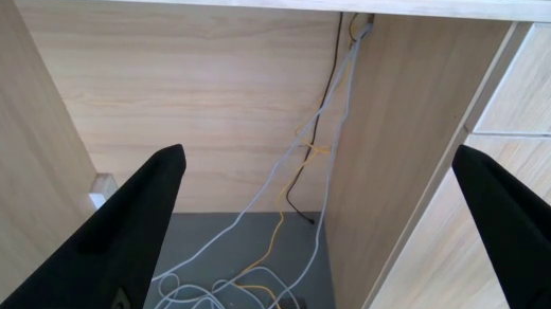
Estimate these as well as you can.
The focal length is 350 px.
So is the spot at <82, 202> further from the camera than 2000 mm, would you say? no
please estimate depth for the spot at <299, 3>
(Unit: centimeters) roughly 26.7 cm
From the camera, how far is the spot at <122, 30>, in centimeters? roughly 83.2 cm
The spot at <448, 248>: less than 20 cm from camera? no
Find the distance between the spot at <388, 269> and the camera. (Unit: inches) roughly 24.0 in
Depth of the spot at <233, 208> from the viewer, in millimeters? roughly 1269 mm
